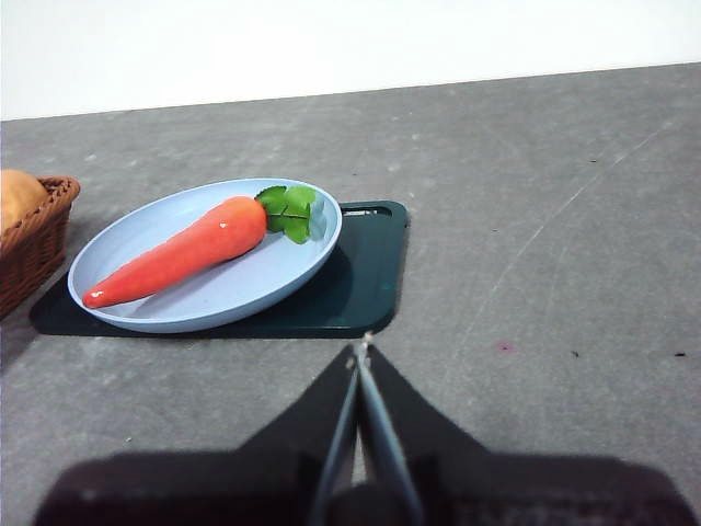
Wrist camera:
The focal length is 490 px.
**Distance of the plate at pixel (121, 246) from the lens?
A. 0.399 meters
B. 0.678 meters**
A

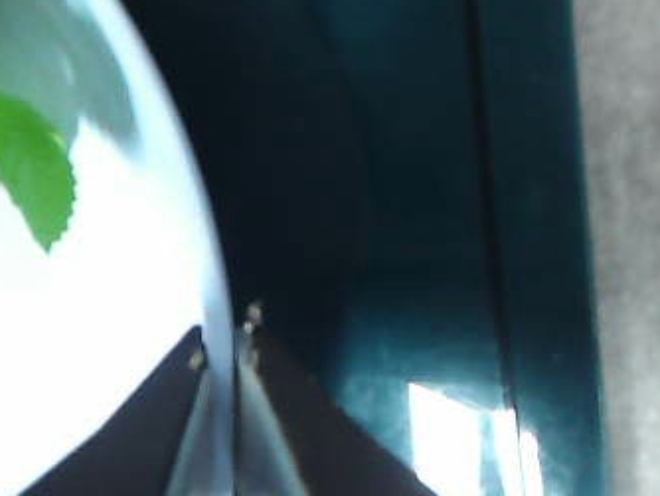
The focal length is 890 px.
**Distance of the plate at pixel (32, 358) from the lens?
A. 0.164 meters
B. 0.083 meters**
A

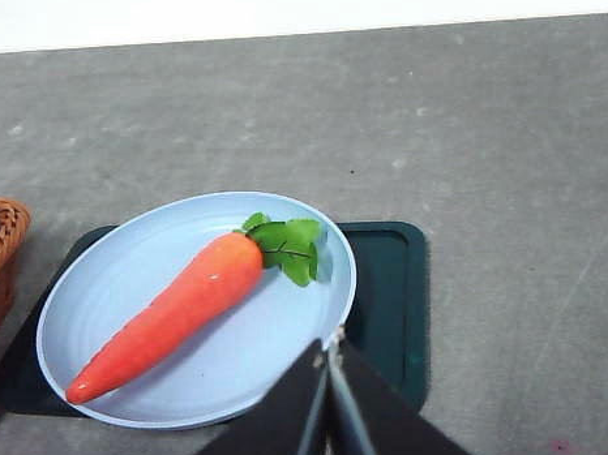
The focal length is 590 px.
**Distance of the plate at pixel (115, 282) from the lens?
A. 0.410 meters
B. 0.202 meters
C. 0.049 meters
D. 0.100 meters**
A

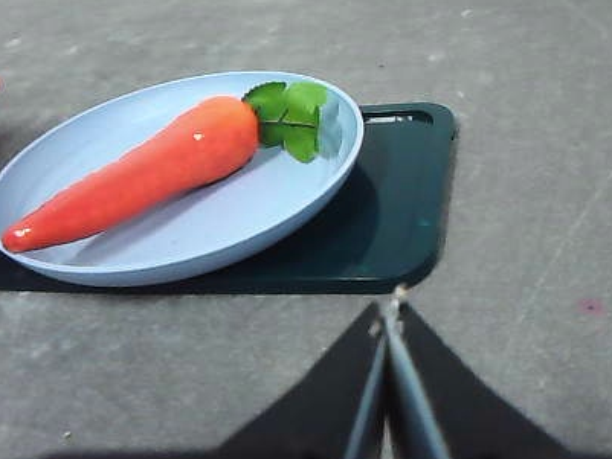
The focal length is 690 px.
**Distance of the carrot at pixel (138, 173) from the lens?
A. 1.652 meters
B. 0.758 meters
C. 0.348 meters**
C

